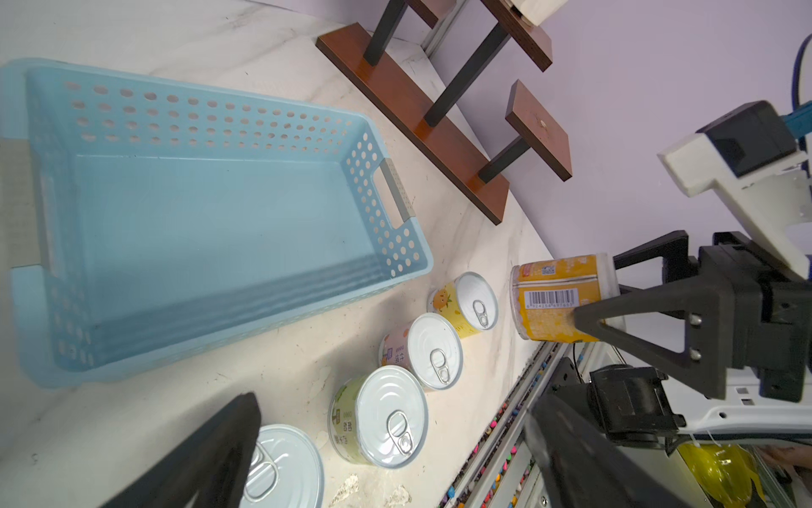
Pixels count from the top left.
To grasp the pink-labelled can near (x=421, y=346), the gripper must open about 8 centimeters.
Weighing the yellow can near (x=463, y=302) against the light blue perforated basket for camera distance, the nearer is the light blue perforated basket.
